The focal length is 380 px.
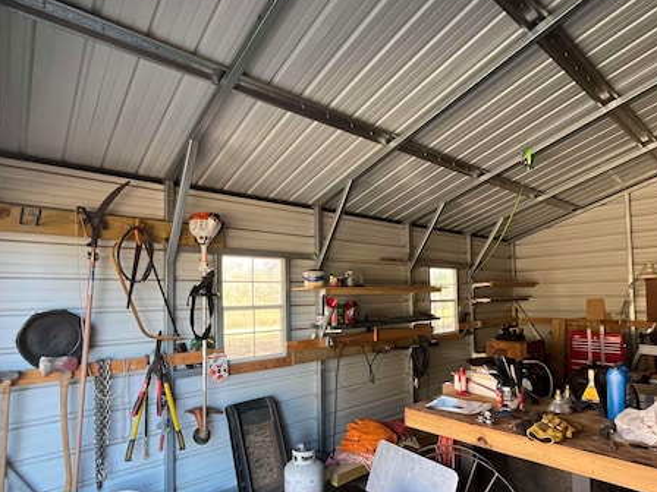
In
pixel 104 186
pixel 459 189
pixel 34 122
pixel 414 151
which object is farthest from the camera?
pixel 459 189

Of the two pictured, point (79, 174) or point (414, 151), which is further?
point (414, 151)

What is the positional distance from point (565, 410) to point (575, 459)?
18.4 inches

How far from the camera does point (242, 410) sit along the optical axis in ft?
10.1

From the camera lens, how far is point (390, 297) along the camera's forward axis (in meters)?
4.53

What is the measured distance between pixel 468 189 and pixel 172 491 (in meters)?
4.06

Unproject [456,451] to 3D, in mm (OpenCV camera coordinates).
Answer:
(727, 1175, 2028)

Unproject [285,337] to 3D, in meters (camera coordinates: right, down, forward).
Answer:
(-0.41, 0.89, 3.52)

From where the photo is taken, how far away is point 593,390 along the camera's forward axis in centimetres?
201

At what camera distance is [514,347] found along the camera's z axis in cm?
491

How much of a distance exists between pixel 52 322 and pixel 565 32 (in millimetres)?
3741

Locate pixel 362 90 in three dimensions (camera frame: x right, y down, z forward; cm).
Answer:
(22, -99, 254)

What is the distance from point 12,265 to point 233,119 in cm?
166

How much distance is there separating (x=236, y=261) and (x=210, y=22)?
1.91 m

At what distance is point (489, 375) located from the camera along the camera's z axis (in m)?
2.22

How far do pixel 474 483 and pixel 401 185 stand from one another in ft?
8.88

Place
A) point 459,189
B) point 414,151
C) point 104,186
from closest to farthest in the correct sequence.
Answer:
point 104,186, point 414,151, point 459,189

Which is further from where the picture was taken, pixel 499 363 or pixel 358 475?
pixel 358 475

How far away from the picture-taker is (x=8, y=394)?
2137mm

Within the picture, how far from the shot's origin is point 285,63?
7.32 feet

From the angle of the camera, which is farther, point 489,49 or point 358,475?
point 358,475

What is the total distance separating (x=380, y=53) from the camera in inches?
89.6

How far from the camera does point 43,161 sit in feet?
8.20
